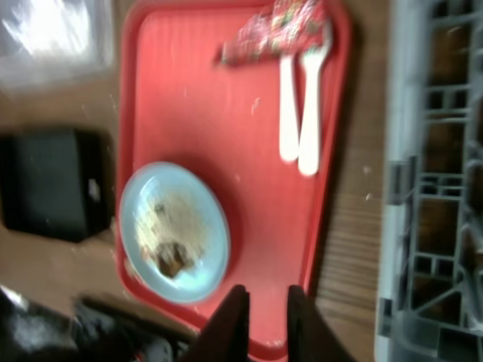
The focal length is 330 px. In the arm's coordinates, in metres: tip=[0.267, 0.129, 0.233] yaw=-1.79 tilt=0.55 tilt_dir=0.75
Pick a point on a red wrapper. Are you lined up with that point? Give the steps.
Red wrapper: at (284, 30)
Spot straight below the gripper: (383, 189)
Gap right in the image: about -0.097 m
Gap up in the image: about 0.152 m
Image right, in the arm's axes = (cos(yaw), sin(yaw)) = (cos(-1.79), sin(-1.79)) = (-0.217, -0.976)
Image up, in the arm's axes = (-sin(yaw), cos(yaw)) = (0.976, -0.217)
Move = gap right * image right + gap up * image up = -0.097 * (-0.217, -0.976) + 0.152 * (0.976, -0.217) = (0.169, 0.062) m
New position = tip + move = (0.267, 0.129) + (0.169, 0.062) = (0.436, 0.191) m
Distance to move = sqrt(0.169^2 + 0.062^2) = 0.180 m
Lined up (within 0.02 m)? 0.180 >= 0.02, so no
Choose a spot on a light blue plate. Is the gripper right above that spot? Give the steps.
Light blue plate: at (161, 179)
Spot straight below the gripper: (383, 189)
Gap right in the image: about -0.274 m
Gap up in the image: about -0.007 m (as if seen from straight overhead; perspective puts the point's pixel above the landing spot)
Image right, in the arm's axes = (cos(yaw), sin(yaw)) = (cos(-1.79), sin(-1.79)) = (-0.217, -0.976)
Image up, in the arm's axes = (-sin(yaw), cos(yaw)) = (0.976, -0.217)
Move = gap right * image right + gap up * image up = -0.274 * (-0.217, -0.976) + (-0.007) * (0.976, -0.217) = (0.053, 0.269) m
New position = tip + move = (0.267, 0.129) + (0.053, 0.269) = (0.320, 0.398) m
Distance to move = sqrt(0.053^2 + 0.269^2) = 0.274 m
Lined up (within 0.02 m)? 0.274 >= 0.02, so no
